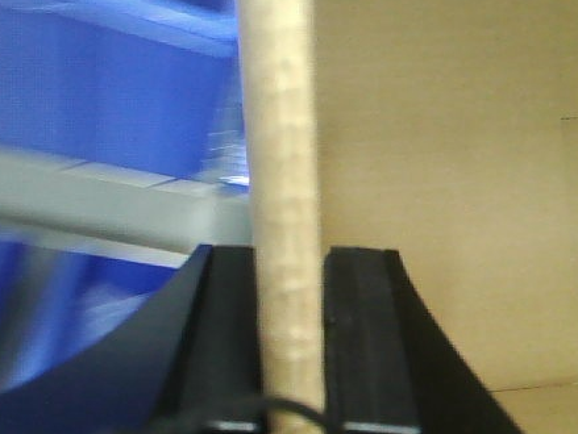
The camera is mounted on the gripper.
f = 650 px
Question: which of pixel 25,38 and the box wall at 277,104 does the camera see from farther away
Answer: pixel 25,38

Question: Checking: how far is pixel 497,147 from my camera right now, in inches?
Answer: 12.4

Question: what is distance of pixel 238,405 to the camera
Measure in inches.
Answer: 3.4

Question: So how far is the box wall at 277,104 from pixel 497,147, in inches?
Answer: 9.9

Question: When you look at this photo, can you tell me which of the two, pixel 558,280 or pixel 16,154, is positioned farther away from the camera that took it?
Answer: pixel 16,154

